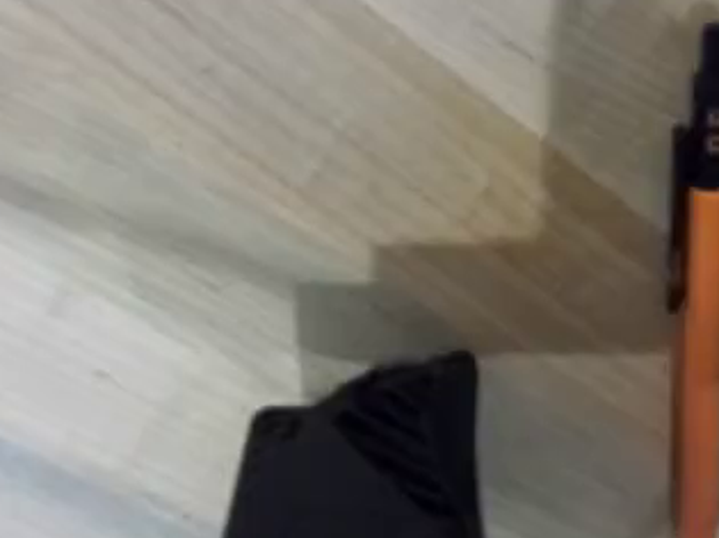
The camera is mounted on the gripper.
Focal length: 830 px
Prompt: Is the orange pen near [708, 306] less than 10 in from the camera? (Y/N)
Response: Y

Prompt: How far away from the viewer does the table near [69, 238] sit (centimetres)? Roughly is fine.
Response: Approximately 19 cm.

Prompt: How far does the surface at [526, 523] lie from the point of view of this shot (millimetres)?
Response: Roughly 223 mm from the viewpoint.

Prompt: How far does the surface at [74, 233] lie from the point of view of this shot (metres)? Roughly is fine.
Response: Around 0.19 m.

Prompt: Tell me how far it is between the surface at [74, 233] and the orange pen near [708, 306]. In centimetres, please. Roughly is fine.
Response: roughly 14 cm

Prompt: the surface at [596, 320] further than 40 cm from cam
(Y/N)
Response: N

